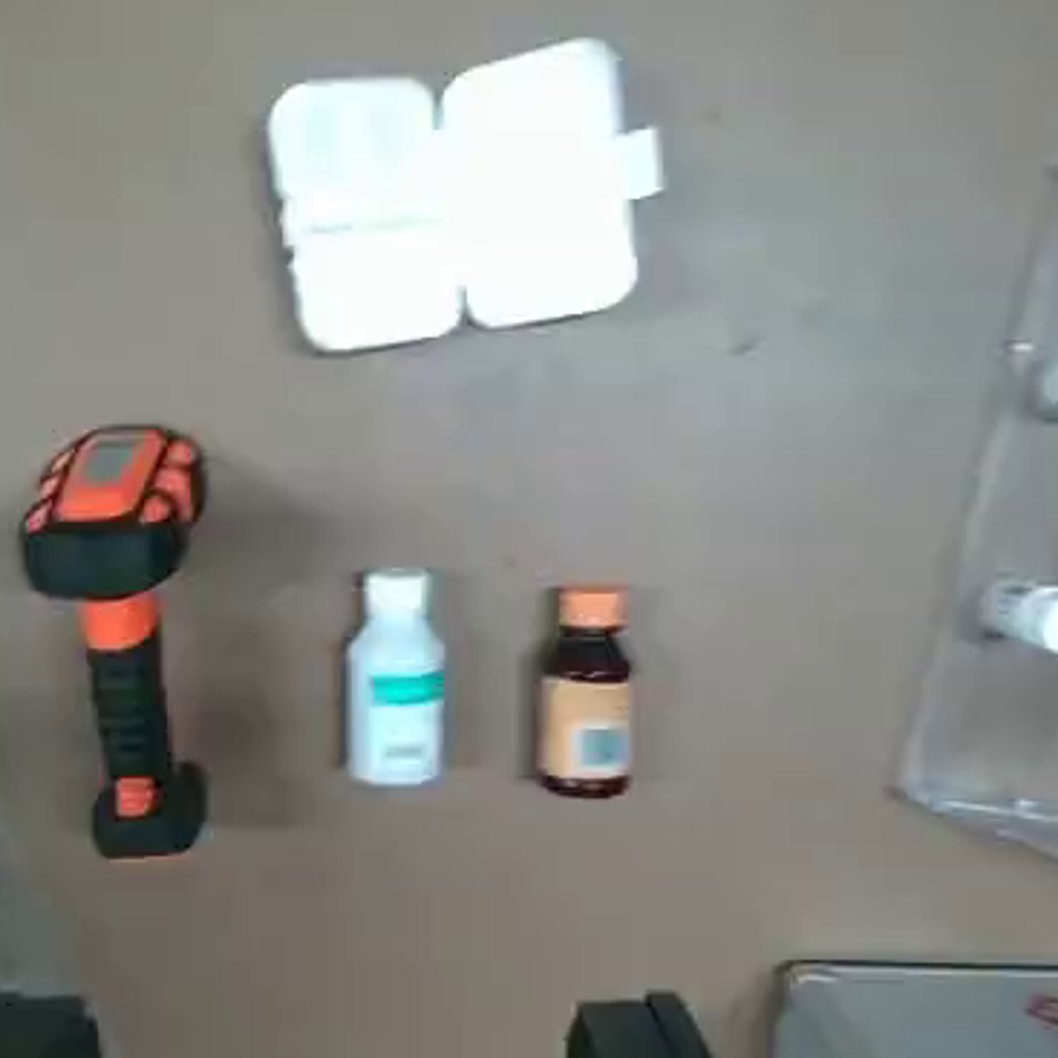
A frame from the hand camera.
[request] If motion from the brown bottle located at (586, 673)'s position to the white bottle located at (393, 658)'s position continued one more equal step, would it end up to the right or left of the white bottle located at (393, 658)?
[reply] left
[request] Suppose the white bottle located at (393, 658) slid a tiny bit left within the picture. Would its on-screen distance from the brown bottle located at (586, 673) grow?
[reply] yes
